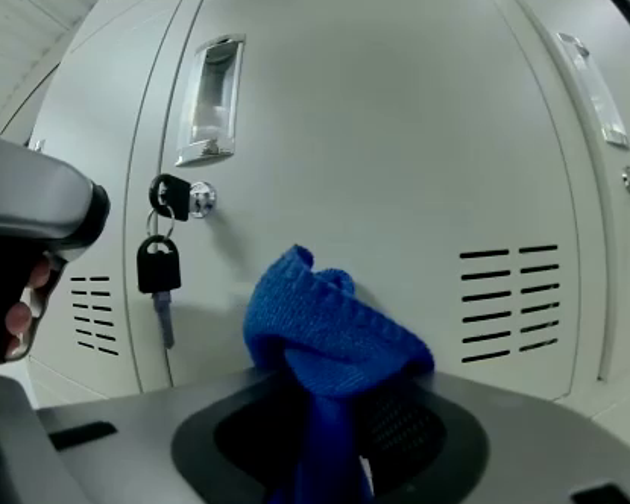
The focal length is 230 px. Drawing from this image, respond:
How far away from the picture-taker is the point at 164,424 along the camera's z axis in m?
0.049

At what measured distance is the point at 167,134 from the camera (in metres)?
0.133

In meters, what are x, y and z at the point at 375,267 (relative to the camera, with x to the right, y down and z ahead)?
(0.029, 0.008, 0.108)

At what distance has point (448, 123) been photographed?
10.4 cm

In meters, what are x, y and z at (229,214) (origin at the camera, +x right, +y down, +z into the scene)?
(-0.047, -0.020, 0.122)

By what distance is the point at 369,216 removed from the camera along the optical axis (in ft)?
0.359

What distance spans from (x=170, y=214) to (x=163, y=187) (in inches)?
0.53

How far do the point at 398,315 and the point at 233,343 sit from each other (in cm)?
8.9

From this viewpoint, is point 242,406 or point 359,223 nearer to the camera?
point 242,406

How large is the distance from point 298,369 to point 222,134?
0.435 ft

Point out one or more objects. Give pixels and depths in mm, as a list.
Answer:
- keyed lock (158, 266): 91 mm

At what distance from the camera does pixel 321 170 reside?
115 millimetres

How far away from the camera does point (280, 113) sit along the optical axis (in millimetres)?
120

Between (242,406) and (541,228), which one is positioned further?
(541,228)

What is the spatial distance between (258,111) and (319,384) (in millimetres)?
144

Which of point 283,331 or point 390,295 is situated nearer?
point 283,331

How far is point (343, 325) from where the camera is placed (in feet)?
0.247

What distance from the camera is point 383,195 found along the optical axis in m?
0.109
